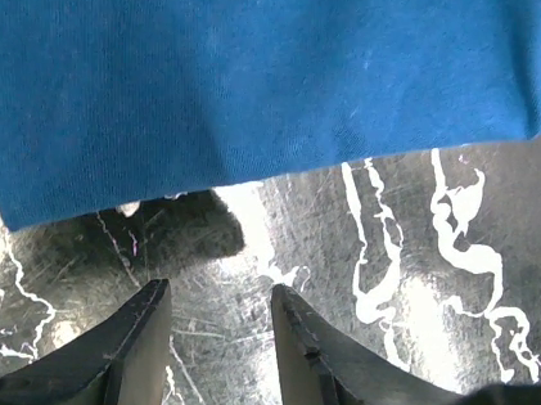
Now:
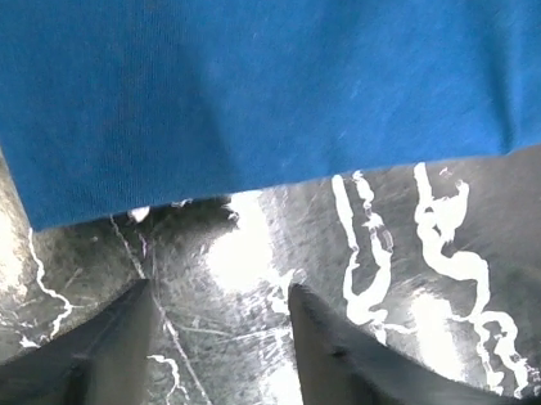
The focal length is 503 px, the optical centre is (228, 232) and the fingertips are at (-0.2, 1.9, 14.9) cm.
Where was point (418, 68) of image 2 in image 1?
[435, 37]
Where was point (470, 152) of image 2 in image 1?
[492, 134]
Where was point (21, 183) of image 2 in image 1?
out of view
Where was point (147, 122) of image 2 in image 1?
[136, 103]
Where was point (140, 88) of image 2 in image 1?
[128, 61]
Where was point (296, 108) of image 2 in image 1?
[302, 84]
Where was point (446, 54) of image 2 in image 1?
[466, 22]
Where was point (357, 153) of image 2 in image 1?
[371, 135]
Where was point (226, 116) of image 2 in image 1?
[226, 94]
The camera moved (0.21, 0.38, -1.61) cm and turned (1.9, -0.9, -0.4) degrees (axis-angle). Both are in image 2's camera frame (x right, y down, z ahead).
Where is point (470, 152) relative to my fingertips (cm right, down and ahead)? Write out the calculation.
Match in image 1: (492, 134)
Lens distortion: small
Corrected for the turn = (492, 134) rotated by (-1.9, 0.9, 0.4) degrees = (501, 152)
Parallax in x = 501 - 470 = 31 px
Pixels from centre = 501 - 228 = 273 px
Depth = (focal length * move right - pixels from centre * move ahead) / parallax = (503 * 0.21 - 273 * (-1.61)) / 31 = (105.63 - (-439.53)) / 31 = 545.16 / 31 = 17.6 cm
Right of the camera = (x - centre x) * depth / focal length = (470 - 228) * 17.6 / 503 = 8.5 cm
Down from the camera = (y - centre y) * depth / focal length = (152 - 232) * 17.6 / 503 = -2.8 cm
From the fingertips = (right, down, depth) - fingertips = (8.5, -2.8, 17.6) - (-0.2, 1.9, 14.9) = (8.7, -4.7, 2.7) cm
Would the fingertips close on that exact spot? no
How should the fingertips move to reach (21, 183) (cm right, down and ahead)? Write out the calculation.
Match in image 1: out of view, so can't triangulate
Estimated depth ~ 13.7 cm
Right of the camera = (x - centre x) * depth / focal length = (21 - 228) * 13.7 / 503 = -5.6 cm
Down from the camera = (y - centre y) * depth / focal length = (183 - 232) * 13.7 / 503 = -1.3 cm
From the fingertips = (right, down, depth) - fingertips = (-5.6, -1.3, 13.7) - (-0.2, 1.9, 14.9) = (-5.4, -3.2, -1.2) cm
Would the fingertips close on that exact spot? no
